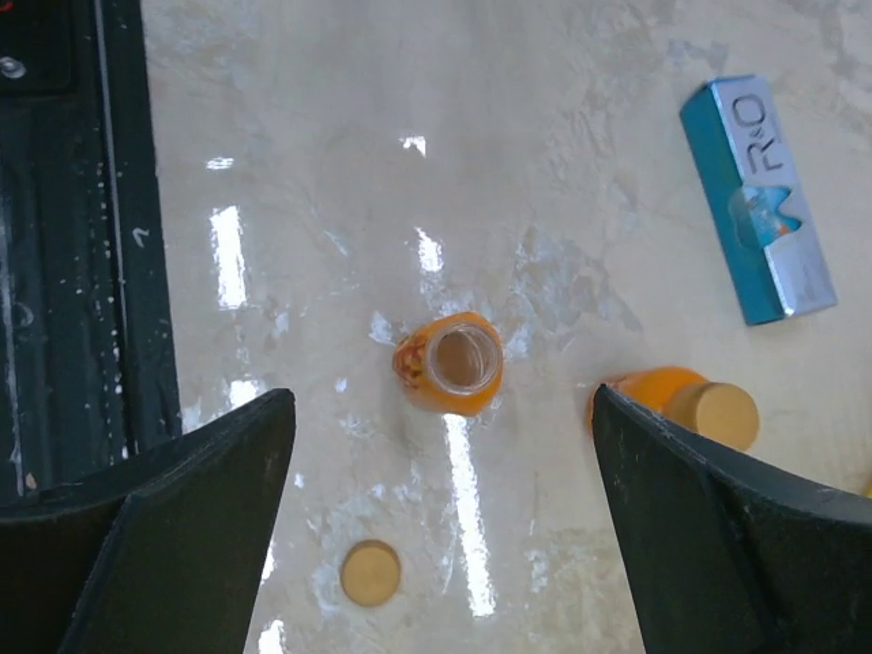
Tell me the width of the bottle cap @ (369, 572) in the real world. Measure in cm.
4.0

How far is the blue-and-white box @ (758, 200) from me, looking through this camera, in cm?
39.5

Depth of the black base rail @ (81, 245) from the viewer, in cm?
35.8

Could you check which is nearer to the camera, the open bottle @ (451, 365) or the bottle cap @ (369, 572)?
open bottle

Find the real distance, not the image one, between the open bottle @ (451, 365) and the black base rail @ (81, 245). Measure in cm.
27.2

